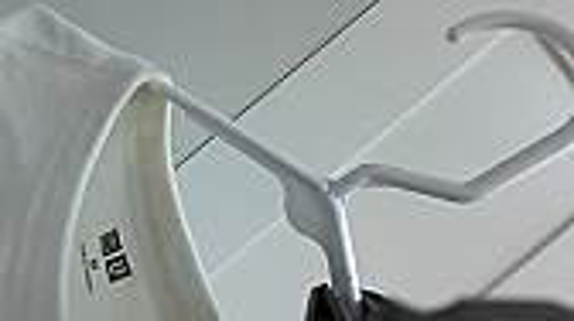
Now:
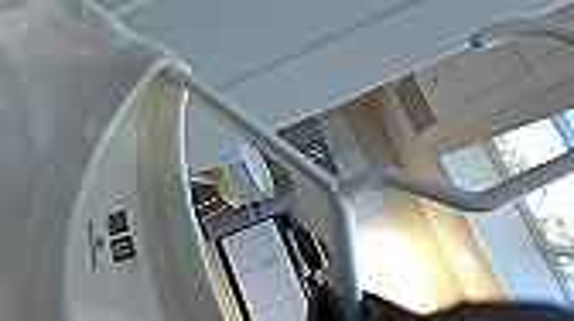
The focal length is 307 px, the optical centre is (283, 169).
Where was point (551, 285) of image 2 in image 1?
out of view
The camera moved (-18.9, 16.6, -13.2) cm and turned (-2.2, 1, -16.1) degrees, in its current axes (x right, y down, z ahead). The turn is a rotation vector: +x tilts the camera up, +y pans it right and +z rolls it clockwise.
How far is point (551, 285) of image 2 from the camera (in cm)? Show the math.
Match in image 1: out of view, so can't triangulate
Estimated depth ≈ 253.3 cm
